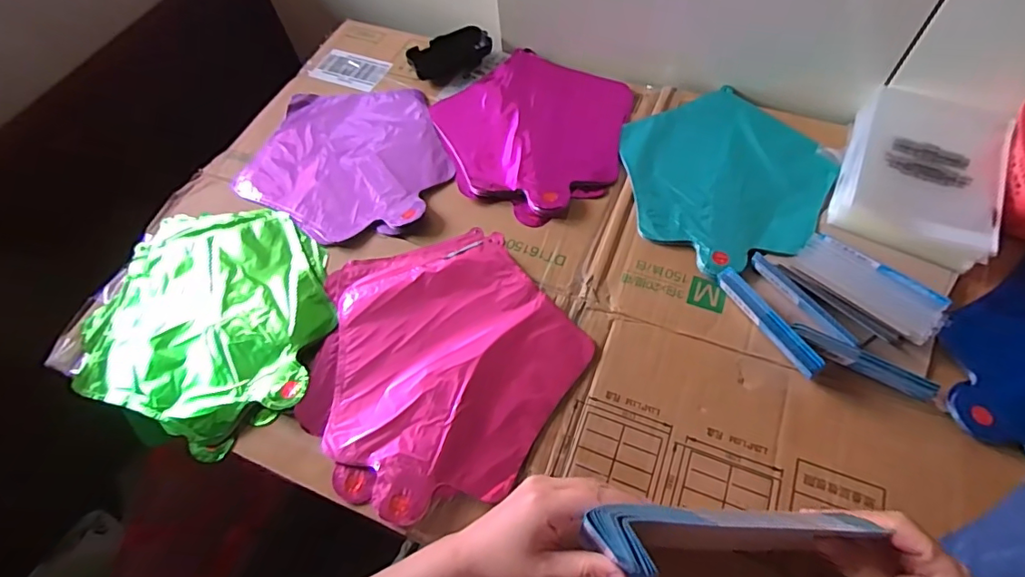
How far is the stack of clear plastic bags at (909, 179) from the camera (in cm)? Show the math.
Opposite edges: (843, 154), (1003, 202)
Real span: about 16.7 cm
Span in the image = sqrt((1003 - 843)^2 + (202 - 154)^2) = 167 px
Focal length: about 520 px
Depth = focal length * real span / span in the image = 520 * 16.7 / 167 = 52.0 cm
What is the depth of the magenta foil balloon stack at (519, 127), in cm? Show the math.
Opposite edges: (429, 109), (632, 109)
Real span: about 23.8 cm
Span in the image = 632 - 429 = 203 px
Depth = focal length * real span / span in the image = 520 * 23.8 / 203 = 61.0 cm
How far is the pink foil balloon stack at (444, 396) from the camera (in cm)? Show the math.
Opposite edges: (312, 360), (591, 360)
Real span: about 25.5 cm
Span in the image = 591 - 312 = 279 px
Depth = focal length * real span / span in the image = 520 * 25.5 / 279 = 47.5 cm
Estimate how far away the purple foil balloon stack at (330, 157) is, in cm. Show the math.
Opposite edges: (238, 173), (455, 171)
Real span: about 25.2 cm
Span in the image = sqrt((455 - 238)^2 + (173 - 171)^2) = 217 px
Depth = focal length * real span / span in the image = 520 * 25.2 / 217 = 60.4 cm
